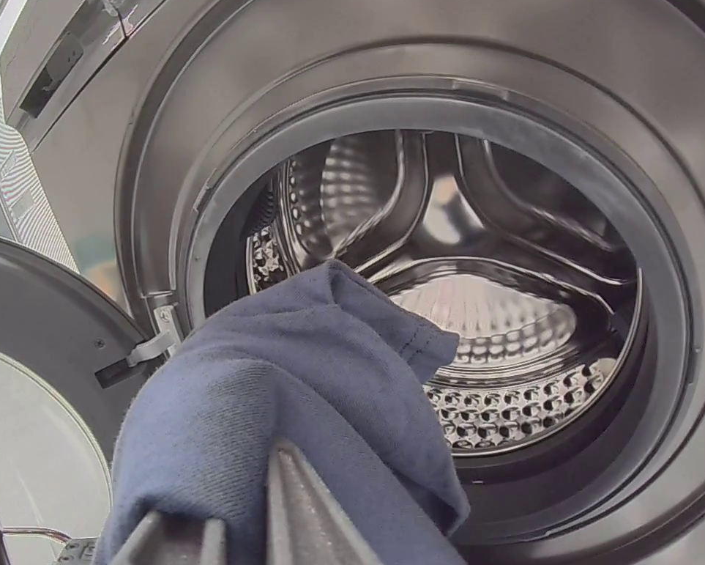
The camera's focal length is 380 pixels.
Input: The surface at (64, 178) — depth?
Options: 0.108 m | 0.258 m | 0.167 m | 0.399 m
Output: 0.258 m
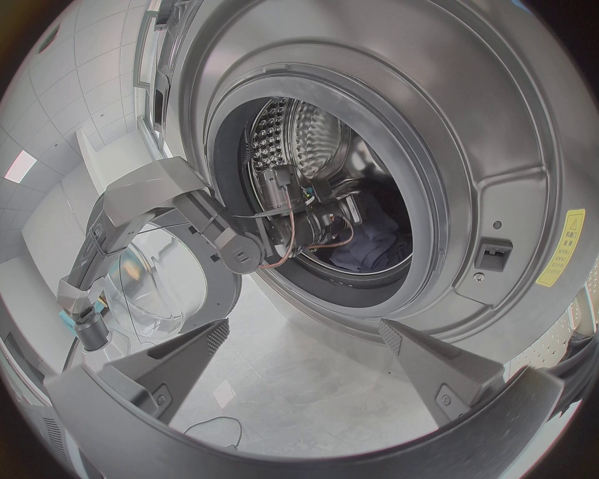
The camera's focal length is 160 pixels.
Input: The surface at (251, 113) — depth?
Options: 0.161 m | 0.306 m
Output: 0.161 m
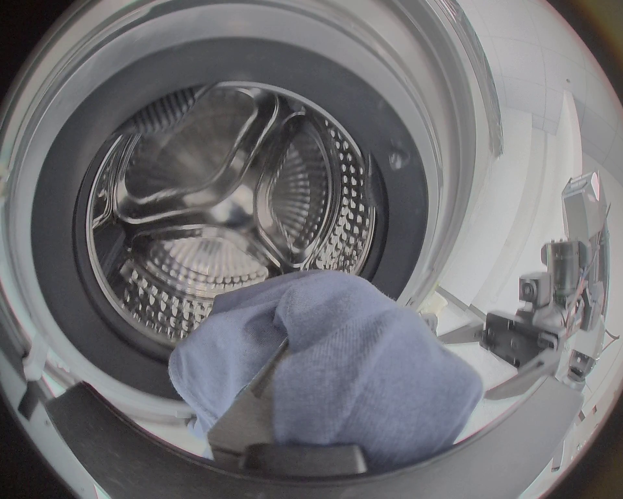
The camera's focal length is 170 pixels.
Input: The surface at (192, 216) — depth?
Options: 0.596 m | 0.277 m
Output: 0.277 m
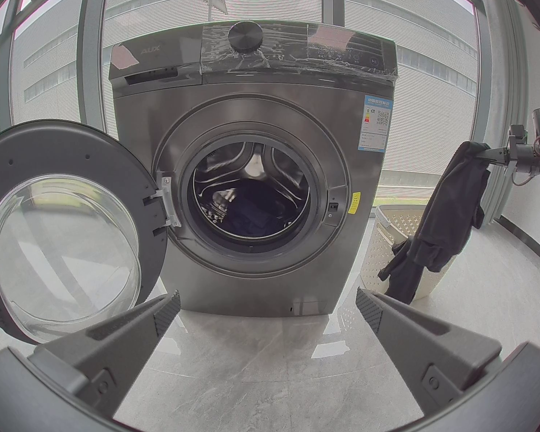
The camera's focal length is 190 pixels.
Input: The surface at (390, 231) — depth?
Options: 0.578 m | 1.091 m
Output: 0.578 m
